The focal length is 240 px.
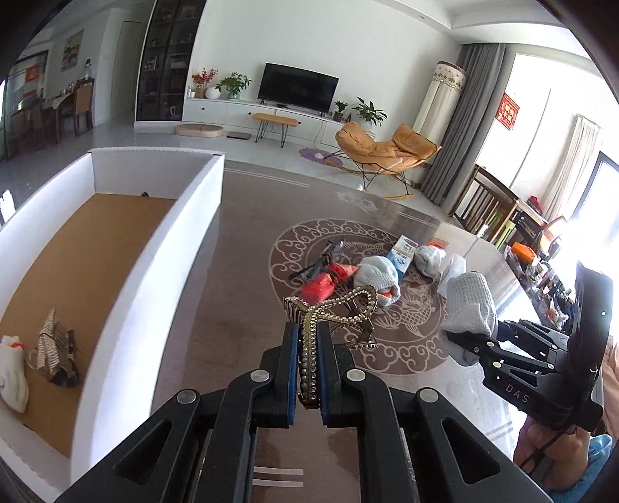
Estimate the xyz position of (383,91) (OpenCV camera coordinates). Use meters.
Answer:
(0.979, -2.155, 2.196)

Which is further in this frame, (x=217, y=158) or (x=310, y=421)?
(x=217, y=158)

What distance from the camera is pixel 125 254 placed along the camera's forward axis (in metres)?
0.28

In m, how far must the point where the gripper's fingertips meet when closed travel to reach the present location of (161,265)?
0.14

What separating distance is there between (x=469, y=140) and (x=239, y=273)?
277.8cm

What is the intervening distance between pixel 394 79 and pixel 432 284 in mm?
2981

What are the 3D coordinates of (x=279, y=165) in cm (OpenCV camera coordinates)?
(-21.3, -92.7, 198.6)

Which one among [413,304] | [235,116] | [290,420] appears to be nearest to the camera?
[290,420]

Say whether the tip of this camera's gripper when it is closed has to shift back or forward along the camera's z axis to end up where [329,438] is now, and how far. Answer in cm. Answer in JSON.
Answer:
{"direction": "forward", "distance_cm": 6.3}

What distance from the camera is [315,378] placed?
88mm

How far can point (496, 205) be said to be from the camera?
169.1cm

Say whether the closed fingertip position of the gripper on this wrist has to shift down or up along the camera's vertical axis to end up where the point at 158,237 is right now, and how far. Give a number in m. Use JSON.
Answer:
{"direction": "up", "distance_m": 0.063}

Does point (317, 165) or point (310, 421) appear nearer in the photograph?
point (310, 421)

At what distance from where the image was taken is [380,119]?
7.805ft

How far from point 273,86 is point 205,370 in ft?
9.97

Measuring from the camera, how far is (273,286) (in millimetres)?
318

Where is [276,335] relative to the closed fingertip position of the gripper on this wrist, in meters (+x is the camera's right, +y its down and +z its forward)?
(-0.031, 0.042, 0.136)

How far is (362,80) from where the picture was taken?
6.977ft

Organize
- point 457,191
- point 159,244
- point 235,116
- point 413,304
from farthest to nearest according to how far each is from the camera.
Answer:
point 235,116, point 457,191, point 413,304, point 159,244

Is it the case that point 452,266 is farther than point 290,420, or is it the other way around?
point 452,266

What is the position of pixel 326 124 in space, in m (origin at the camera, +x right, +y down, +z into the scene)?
(0.272, -1.676, 2.399)

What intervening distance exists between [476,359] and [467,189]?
8.710 feet

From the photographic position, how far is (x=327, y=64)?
2017 mm

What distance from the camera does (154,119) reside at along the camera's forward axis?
227.4cm

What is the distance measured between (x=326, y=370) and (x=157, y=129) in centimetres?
340.5

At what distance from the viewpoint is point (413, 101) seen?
87.49 inches

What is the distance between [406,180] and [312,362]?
9.938ft
